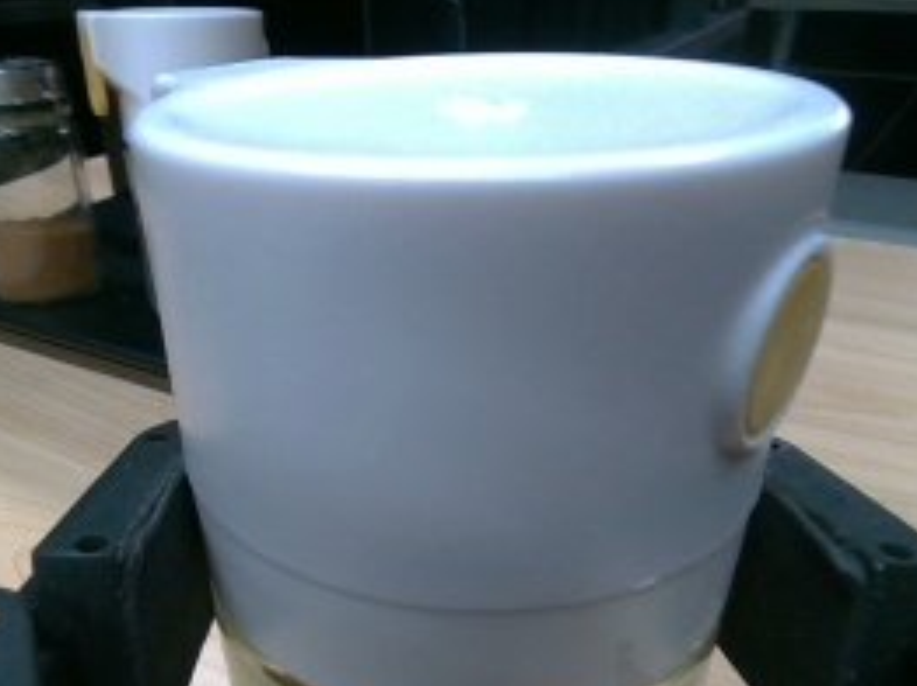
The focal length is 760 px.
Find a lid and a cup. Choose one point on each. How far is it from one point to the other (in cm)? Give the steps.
Lid: at (8, 82), depth ~ 31.4 cm
Cup: at (488, 246), depth ~ 4.4 cm
Difference in the image plane ~ 20.8 cm
Depth difference = 31.4 - 4.4 = 27.0 cm
Distance = sqrt(difference in the image plane**2 + depth difference**2) = sqrt(20.8**2 + 27.0**2) = 34.1 cm
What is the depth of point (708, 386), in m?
0.053
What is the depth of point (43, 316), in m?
0.342
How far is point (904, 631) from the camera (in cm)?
6.5
